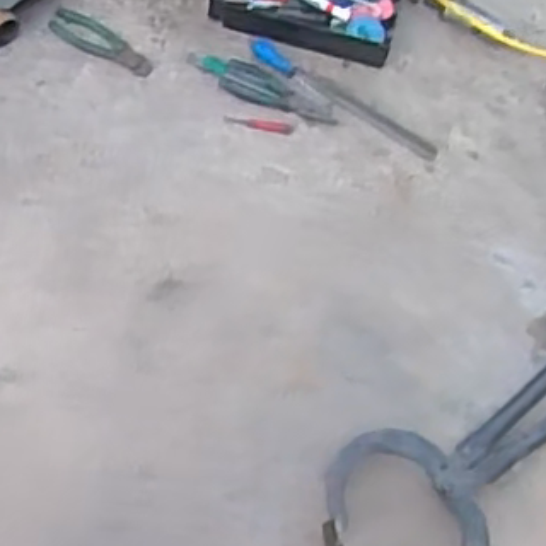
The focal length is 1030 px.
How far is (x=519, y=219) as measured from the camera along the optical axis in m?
1.476

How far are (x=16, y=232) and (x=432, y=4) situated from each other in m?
0.713

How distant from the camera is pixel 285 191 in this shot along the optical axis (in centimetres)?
149.1

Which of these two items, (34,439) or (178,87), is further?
(178,87)

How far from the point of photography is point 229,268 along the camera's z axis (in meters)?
1.436

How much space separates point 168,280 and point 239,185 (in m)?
0.179

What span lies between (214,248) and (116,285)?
147mm

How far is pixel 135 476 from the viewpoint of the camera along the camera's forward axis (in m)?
1.319

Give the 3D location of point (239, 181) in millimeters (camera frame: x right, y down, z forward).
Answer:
(-49, -132, 1481)

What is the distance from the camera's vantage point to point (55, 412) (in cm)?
133.5

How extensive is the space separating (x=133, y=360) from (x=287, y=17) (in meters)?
0.571

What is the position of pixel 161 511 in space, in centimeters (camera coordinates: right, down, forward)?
(-14.2, 30.0, 130.6)

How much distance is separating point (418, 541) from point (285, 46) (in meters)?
0.726

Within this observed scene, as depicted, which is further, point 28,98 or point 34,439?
point 28,98

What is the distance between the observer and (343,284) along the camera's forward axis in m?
1.439

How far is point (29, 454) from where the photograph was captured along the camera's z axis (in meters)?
1.307

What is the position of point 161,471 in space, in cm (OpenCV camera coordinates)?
(-14.5, 25.5, 132.5)

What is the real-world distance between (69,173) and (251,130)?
0.277m

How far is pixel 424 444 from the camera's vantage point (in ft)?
4.329

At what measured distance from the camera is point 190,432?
1345mm
